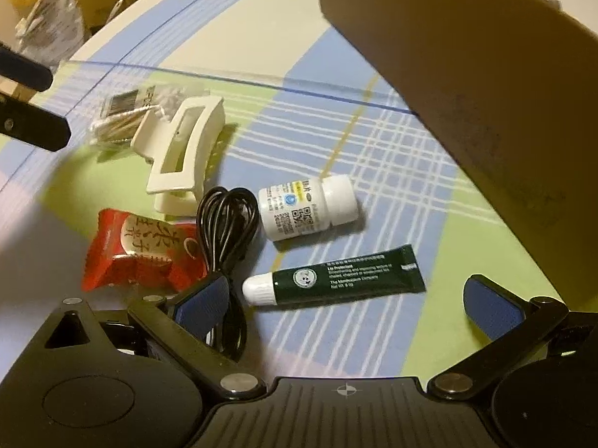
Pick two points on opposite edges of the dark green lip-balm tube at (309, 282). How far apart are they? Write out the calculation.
Real span ≈ 8.5 cm
Opposite edges: (242, 291), (419, 268)
Apparent span = √((419 - 242)² + (291 - 268)²) = 178 px
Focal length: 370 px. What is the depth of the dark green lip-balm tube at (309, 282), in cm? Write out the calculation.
Distance from the camera = focal length · real span / apparent span = 370 · 8.5 / 178 = 17.7 cm
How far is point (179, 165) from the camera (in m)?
0.202
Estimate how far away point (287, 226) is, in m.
0.178
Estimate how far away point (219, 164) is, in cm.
23.2
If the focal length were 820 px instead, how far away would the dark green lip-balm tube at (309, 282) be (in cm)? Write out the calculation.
Distance from the camera = focal length · real span / apparent span = 820 · 8.5 / 178 = 39.2 cm
